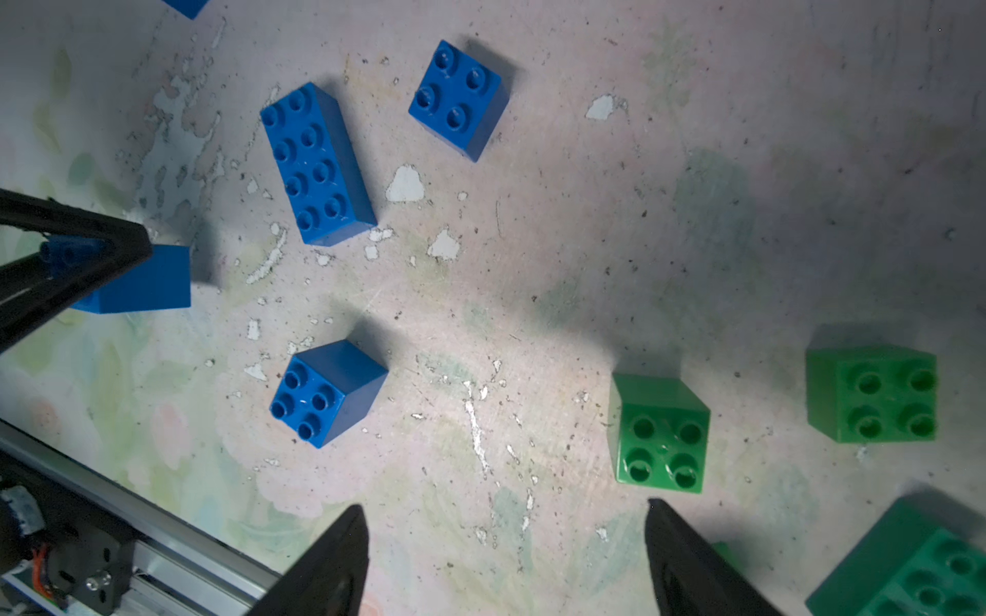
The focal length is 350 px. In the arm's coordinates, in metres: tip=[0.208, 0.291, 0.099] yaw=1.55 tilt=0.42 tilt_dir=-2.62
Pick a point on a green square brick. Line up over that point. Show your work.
Green square brick: at (874, 386)
Where the gripper would land: (537, 404)
Offset right in the image: about 0.130 m
Offset up in the image: about 0.023 m
Image right, in the arm's axes = (cos(yaw), sin(yaw)) = (cos(1.55), sin(1.55)) = (0.021, 1.000)
Image up, in the arm's axes = (-sin(yaw), cos(yaw)) = (-1.000, 0.021)
Move = offset right * image right + offset up * image up = 0.130 * (0.021, 1.000) + 0.023 * (-1.000, 0.021) = (-0.020, 0.130) m
New position = tip + move = (0.208, 0.291) + (-0.020, 0.130) = (0.188, 0.421) m
Distance to move = sqrt((-0.020)^2 + 0.130^2) = 0.132 m
Lined up before moving (within 0.02 m)? 0.132 >= 0.02, so no
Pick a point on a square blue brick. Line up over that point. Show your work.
Square blue brick: at (330, 386)
Where the gripper would land: (537, 404)
Offset right in the image: about -0.090 m
Offset up in the image: about 0.014 m
Image right, in the arm's axes = (cos(yaw), sin(yaw)) = (cos(1.55), sin(1.55)) = (0.021, 1.000)
Image up, in the arm's axes = (-sin(yaw), cos(yaw)) = (-1.000, 0.021)
Move = offset right * image right + offset up * image up = -0.090 * (0.021, 1.000) + 0.014 * (-1.000, 0.021) = (-0.016, -0.090) m
New position = tip + move = (0.208, 0.291) + (-0.016, -0.090) = (0.192, 0.201) m
Distance to move = sqrt((-0.016)^2 + (-0.090)^2) = 0.091 m
Lined up before moving (within 0.02 m)? 0.091 >= 0.02, so no
